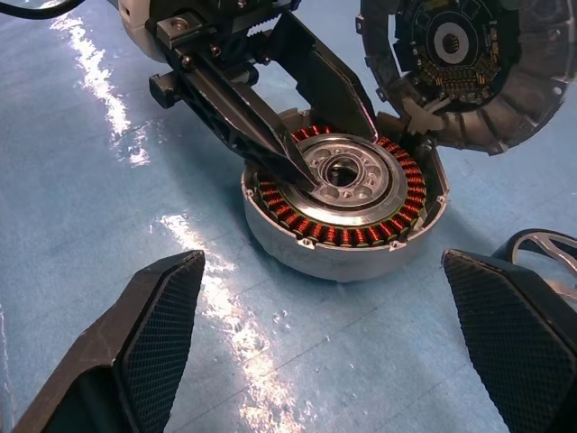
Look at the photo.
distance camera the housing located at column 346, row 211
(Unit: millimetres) 154 millimetres
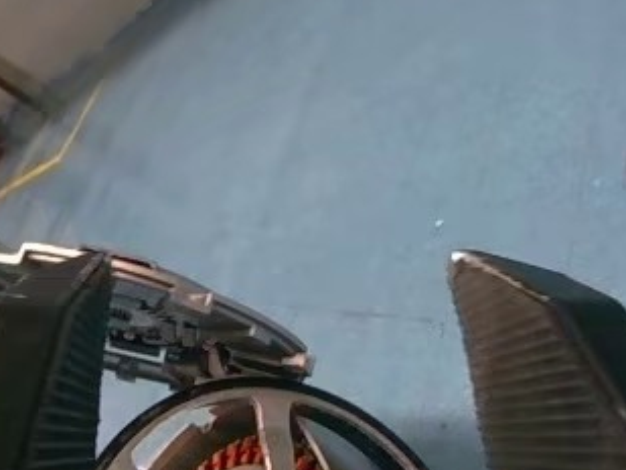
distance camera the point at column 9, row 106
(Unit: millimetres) 1080 millimetres
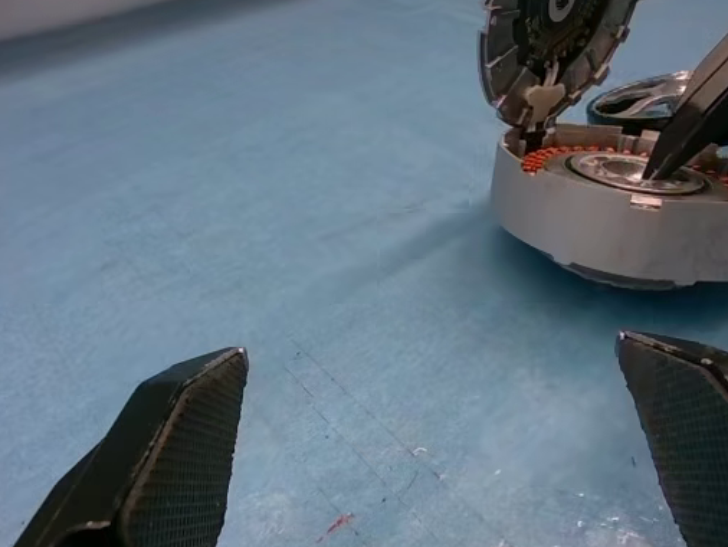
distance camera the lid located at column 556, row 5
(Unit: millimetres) 188 millimetres
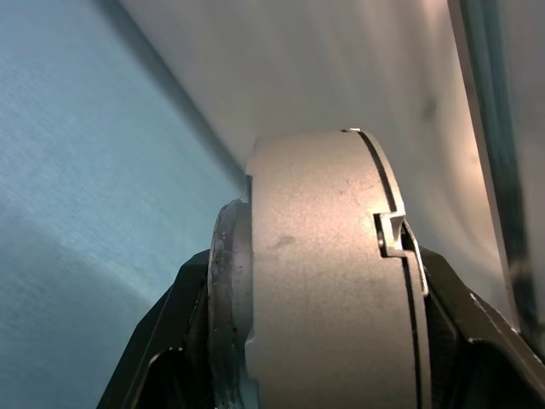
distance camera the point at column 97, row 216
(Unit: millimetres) 234 millimetres
